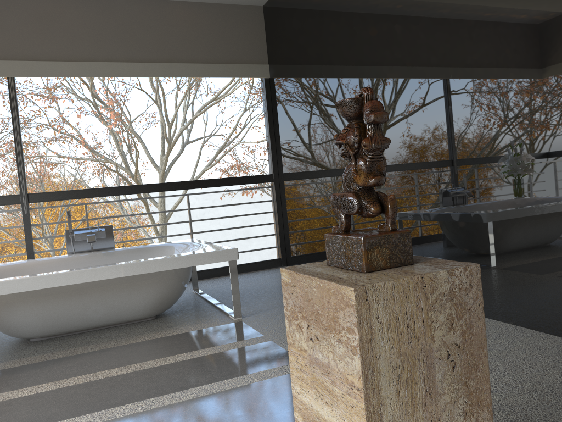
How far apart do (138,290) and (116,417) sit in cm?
146

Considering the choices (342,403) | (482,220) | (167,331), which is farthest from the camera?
(167,331)

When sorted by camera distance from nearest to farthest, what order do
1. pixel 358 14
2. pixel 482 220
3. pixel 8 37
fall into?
1. pixel 482 220
2. pixel 358 14
3. pixel 8 37

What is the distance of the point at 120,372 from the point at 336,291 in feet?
6.80

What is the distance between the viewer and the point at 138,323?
11.9ft

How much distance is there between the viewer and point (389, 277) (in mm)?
900

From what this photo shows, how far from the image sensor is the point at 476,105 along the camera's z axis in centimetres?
284

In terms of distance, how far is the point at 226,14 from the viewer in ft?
17.7

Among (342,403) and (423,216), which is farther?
(423,216)

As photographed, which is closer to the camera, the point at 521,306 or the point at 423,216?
the point at 521,306

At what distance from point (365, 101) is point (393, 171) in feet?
8.88

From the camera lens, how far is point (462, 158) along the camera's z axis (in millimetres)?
2975

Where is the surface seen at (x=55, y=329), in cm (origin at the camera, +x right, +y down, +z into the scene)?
(-154, 84, 333)

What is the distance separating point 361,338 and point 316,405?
273 millimetres

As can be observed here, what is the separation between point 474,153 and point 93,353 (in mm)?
2592

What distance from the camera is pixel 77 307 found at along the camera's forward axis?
330 centimetres

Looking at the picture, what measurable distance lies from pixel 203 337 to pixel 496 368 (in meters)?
1.72

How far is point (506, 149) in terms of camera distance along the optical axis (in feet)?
8.76

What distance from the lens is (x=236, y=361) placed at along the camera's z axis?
258 cm

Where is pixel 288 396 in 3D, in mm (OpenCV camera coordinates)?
(32, 813, 2081)

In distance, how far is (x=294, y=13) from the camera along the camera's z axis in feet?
15.9

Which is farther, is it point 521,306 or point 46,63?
point 46,63

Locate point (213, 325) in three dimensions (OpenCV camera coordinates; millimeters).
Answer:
(-469, 821, 3366)
